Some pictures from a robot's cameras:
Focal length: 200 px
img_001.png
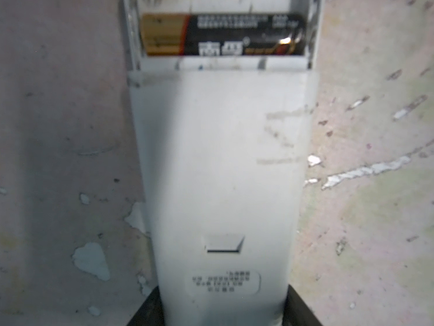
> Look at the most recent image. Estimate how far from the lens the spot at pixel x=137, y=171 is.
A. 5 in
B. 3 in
B
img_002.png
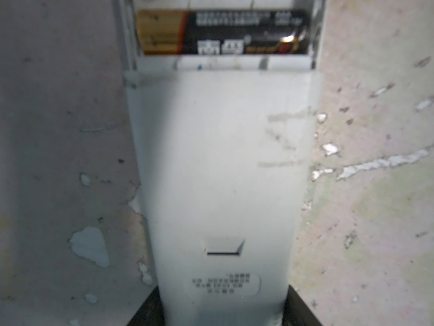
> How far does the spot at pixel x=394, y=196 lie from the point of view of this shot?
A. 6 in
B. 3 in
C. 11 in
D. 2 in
B
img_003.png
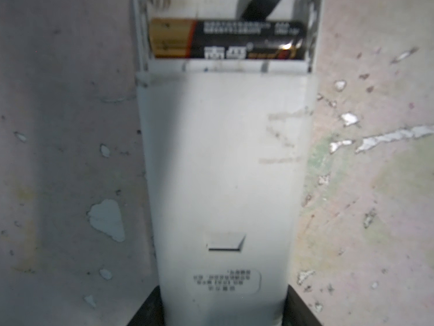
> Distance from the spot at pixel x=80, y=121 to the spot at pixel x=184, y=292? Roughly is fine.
3 in
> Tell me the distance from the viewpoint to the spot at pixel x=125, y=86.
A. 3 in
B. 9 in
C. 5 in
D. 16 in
A
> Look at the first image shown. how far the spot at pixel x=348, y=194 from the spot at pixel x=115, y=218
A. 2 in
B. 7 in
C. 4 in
C
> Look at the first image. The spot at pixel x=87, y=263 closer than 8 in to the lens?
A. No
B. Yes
B
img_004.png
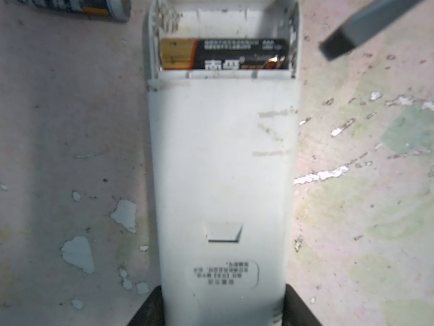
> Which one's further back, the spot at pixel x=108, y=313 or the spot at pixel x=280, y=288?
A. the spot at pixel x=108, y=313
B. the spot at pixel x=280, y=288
A
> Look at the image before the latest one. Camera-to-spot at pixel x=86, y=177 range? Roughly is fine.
3 in
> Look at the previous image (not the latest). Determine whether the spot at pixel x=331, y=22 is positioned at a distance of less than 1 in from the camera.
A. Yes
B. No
B
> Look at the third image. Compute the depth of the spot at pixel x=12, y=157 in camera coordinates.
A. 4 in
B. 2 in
A
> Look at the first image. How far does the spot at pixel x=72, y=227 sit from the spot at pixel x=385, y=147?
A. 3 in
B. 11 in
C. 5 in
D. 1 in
C
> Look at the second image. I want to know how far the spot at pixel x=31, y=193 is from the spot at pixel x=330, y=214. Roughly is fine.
5 in
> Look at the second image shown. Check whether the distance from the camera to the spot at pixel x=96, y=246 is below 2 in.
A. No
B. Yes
A
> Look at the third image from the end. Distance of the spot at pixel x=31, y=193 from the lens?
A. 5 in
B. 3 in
B
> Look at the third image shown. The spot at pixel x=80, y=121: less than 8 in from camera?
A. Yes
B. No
A
